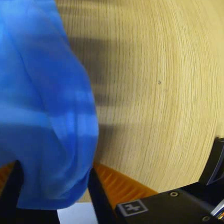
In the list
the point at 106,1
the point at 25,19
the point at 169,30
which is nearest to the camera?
the point at 25,19

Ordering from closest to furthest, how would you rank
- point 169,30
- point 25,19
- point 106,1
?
point 25,19 < point 106,1 < point 169,30

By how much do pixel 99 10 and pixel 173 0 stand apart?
122 mm

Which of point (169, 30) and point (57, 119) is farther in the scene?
point (169, 30)

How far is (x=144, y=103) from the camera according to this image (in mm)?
153

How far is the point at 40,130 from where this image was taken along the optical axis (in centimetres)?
12.2

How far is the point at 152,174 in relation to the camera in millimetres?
164

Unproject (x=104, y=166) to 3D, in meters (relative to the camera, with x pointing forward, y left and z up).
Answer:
(0.140, 0.003, -0.053)

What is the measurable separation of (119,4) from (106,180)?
18.5 centimetres

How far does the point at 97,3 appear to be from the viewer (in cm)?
13.6

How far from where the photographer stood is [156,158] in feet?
0.53

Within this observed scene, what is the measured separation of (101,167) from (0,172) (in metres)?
0.08

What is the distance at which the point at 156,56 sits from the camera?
157 mm

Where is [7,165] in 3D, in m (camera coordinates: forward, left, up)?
(0.112, 0.081, -0.054)

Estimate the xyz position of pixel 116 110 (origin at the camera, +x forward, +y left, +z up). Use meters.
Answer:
(0.144, -0.004, 0.001)

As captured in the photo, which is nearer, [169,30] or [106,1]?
[106,1]

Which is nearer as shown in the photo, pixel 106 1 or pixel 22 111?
pixel 22 111

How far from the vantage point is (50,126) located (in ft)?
0.41

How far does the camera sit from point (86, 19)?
132 mm

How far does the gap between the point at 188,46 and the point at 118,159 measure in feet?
0.53

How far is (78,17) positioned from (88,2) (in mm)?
26

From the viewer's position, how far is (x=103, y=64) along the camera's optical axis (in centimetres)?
13.9

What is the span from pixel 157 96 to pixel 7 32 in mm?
150
